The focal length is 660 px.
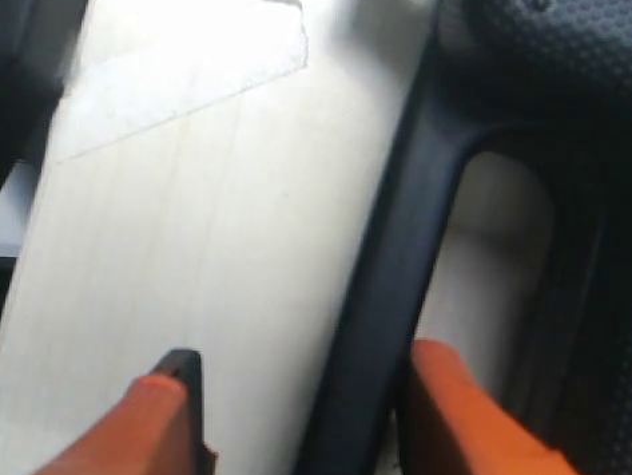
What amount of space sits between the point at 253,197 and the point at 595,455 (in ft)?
0.308

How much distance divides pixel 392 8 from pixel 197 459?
118mm

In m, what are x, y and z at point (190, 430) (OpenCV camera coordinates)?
(-0.020, 0.030, 0.105)

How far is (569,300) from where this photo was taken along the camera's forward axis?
0.422 ft

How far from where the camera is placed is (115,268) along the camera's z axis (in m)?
0.162

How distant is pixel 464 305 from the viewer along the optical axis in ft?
0.516

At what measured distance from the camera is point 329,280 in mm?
160

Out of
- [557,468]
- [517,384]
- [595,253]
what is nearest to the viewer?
[557,468]

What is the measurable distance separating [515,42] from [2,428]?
0.464ft

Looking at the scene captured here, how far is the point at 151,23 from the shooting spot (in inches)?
6.67

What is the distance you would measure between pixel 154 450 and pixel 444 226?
6.7 cm

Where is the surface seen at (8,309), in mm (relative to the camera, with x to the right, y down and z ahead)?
(-75, 18, 162)

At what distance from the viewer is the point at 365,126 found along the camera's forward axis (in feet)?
0.541

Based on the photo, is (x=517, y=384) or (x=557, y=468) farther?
(x=517, y=384)

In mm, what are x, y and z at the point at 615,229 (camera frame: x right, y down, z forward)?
(52, -1, 116)

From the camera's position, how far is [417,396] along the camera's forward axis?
0.348 ft

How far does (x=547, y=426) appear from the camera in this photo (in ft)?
0.399

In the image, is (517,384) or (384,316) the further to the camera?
(517,384)

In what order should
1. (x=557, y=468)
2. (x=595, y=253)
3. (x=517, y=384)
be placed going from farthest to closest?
(x=517, y=384) → (x=595, y=253) → (x=557, y=468)

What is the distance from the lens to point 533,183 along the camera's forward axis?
161 millimetres

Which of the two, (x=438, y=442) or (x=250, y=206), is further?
(x=250, y=206)

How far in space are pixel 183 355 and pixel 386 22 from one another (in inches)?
4.01

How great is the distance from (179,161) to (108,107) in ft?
0.076
